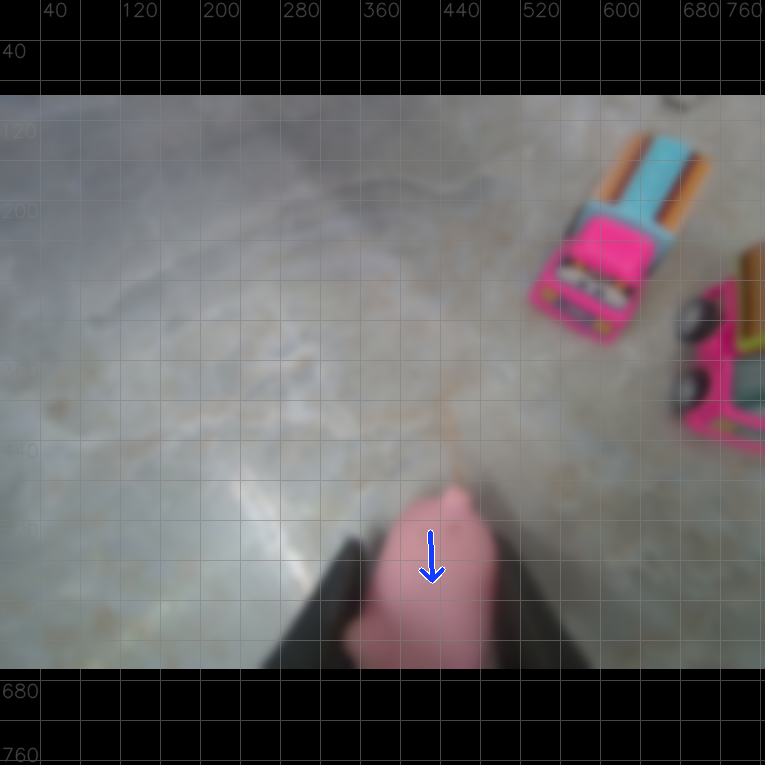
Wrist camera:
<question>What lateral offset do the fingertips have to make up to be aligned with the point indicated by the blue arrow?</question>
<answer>Right: 0.2 cm.</answer>
